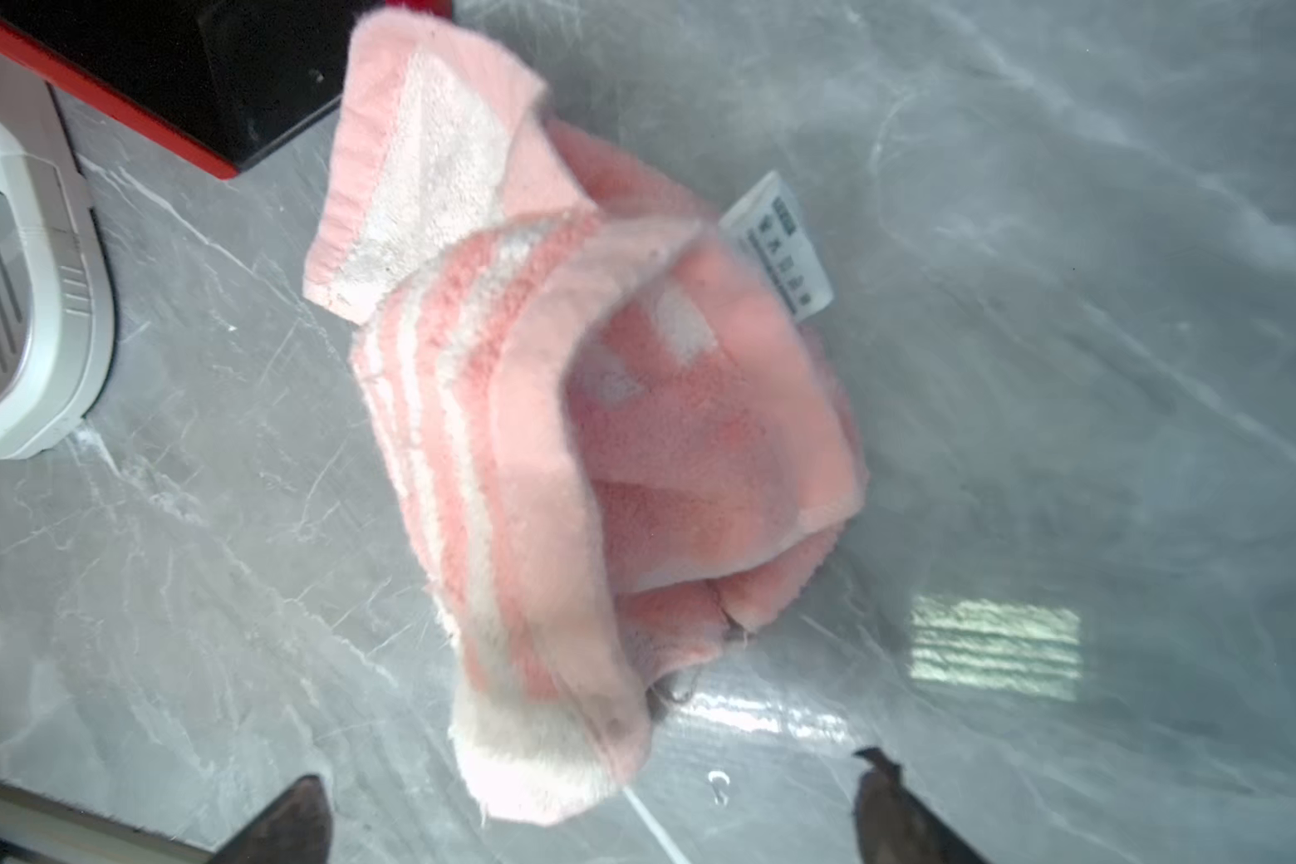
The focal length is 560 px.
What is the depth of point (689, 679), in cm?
16.6
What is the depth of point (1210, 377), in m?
0.126
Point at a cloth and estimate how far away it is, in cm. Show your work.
Position in the image: (614, 427)
Edge pixels: (379, 445), (785, 313)
Apparent span = sqrt((785 - 379)^2 + (445 - 313)^2) = 427 px
Actual span: about 8.5 cm
Distance = focal length * actual span / apparent span = 560 * 8.5 / 427 = 11.1 cm
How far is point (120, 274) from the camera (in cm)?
23.7
